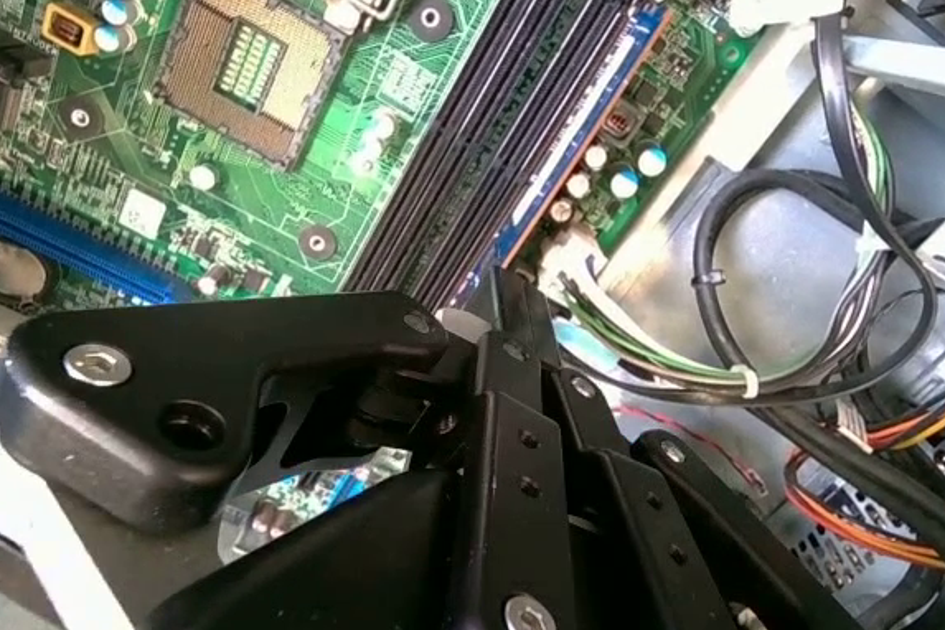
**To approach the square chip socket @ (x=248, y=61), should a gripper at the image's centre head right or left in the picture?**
Left

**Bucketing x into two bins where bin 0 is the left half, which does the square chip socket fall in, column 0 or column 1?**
Column 0

